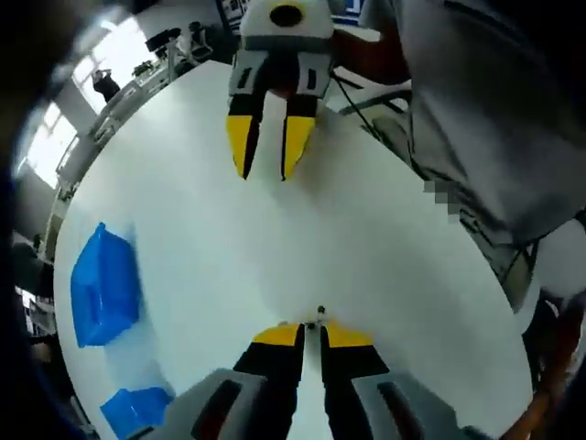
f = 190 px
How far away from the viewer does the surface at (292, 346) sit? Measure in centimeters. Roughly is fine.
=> Approximately 8 centimeters.
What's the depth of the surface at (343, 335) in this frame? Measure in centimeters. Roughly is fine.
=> I'd say 9 centimeters.
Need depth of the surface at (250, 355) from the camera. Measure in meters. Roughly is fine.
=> Around 0.07 meters.
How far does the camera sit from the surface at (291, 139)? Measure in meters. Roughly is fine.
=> Its depth is about 0.14 meters.
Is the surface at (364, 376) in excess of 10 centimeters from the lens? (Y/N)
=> N
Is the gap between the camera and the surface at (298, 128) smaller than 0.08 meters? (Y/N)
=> N
